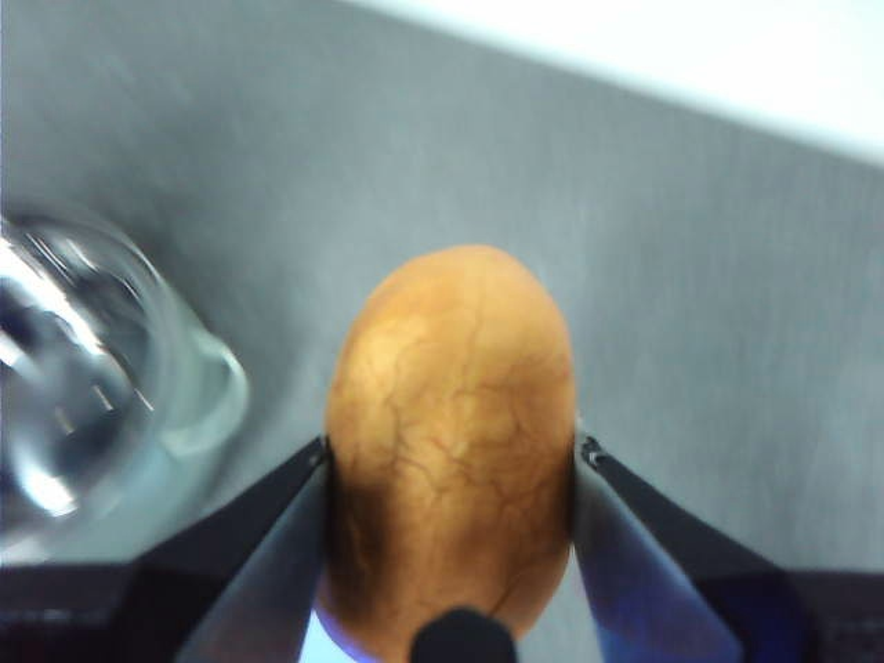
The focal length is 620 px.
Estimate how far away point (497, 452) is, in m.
0.103
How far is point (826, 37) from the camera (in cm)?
56.4
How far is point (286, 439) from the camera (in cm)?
48.9
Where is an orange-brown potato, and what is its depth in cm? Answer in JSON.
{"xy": [449, 415], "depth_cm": 10.2}
